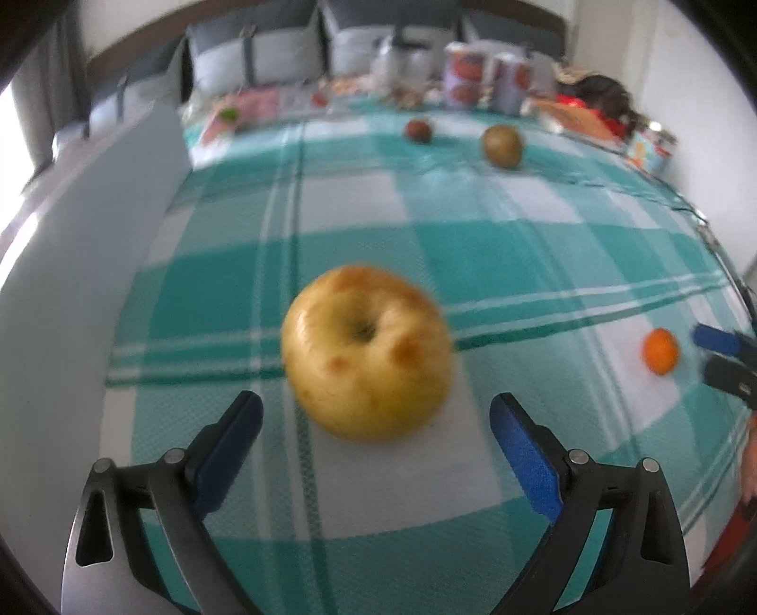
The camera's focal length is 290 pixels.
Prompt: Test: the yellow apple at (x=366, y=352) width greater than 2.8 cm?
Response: yes

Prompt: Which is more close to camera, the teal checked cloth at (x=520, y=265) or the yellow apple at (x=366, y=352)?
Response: yellow apple

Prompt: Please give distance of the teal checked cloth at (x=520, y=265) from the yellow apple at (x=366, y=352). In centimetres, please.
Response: 13.5

